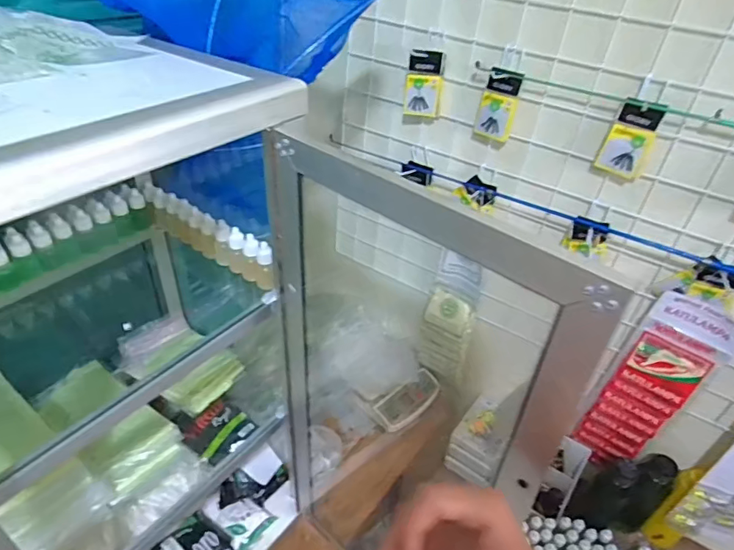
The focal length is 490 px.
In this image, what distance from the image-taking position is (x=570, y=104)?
0.660m

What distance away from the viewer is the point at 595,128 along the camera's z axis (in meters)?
0.657

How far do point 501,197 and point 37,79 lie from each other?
0.612m

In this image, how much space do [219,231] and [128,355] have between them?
0.282 meters

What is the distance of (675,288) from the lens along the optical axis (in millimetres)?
696

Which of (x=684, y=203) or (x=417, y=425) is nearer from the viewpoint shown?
(x=684, y=203)

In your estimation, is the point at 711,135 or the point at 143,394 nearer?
the point at 143,394

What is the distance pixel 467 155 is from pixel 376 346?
40.2 cm

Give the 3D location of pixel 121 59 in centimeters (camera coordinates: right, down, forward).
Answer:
(-22.0, -19.3, 43.4)

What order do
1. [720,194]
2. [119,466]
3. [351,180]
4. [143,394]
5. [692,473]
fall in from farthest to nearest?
[692,473]
[720,194]
[119,466]
[143,394]
[351,180]

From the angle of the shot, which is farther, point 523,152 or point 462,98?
point 462,98

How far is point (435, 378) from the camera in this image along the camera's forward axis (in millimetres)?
1016

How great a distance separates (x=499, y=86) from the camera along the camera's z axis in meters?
0.682

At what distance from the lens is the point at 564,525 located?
2.835 ft

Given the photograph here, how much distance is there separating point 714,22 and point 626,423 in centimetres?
60.1

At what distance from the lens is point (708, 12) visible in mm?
551

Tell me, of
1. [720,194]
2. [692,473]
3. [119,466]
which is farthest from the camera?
[692,473]

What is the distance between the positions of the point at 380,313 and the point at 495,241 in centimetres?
74.2

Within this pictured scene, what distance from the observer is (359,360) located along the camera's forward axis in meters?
0.955

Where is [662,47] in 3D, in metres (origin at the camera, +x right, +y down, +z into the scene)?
(0.350, -0.271, 0.587)

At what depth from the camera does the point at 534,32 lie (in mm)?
641

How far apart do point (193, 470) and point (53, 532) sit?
22.5 centimetres

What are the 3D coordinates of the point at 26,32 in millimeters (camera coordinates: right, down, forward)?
(-284, -202, 402)
